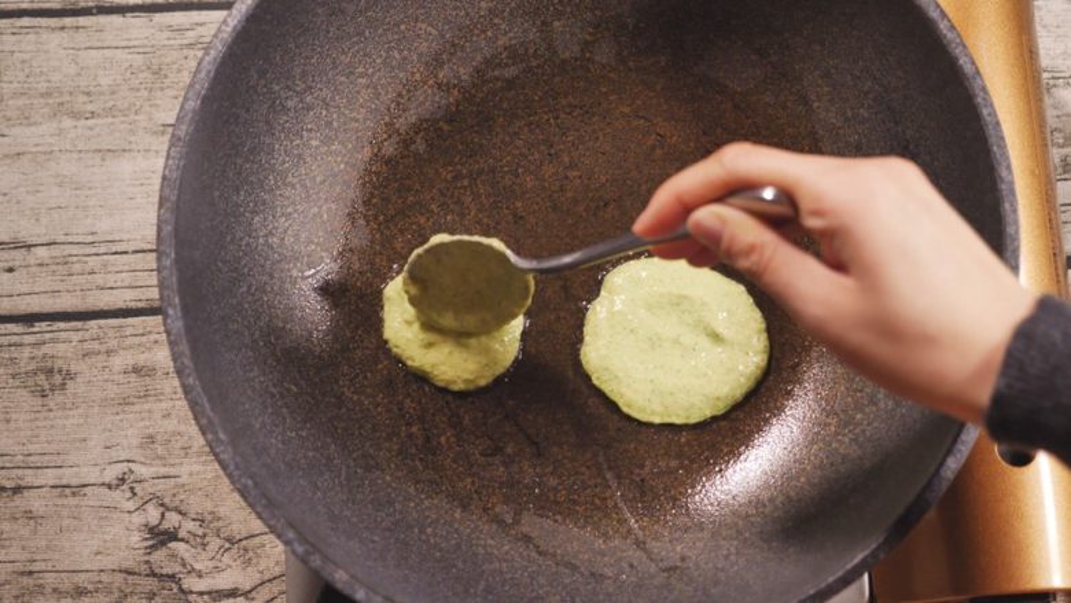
Input: Not the length, the width: how wide is the cooked green pancake near (673, 341) in cm?
Output: 6.7 centimeters
